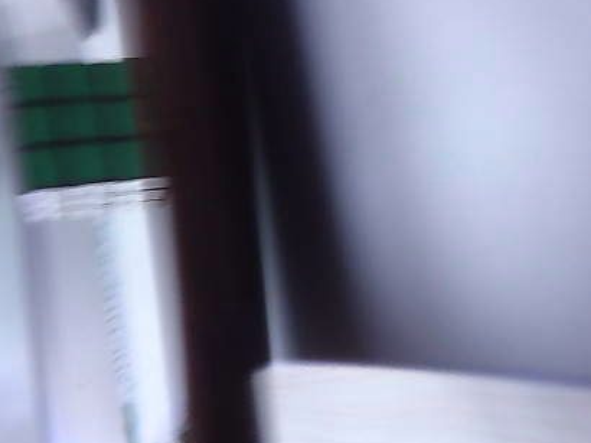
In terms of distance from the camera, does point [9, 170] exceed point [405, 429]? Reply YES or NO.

YES

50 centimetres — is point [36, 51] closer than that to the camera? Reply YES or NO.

NO

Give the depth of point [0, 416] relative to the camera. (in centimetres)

80.1

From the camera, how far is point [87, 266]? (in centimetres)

86.1

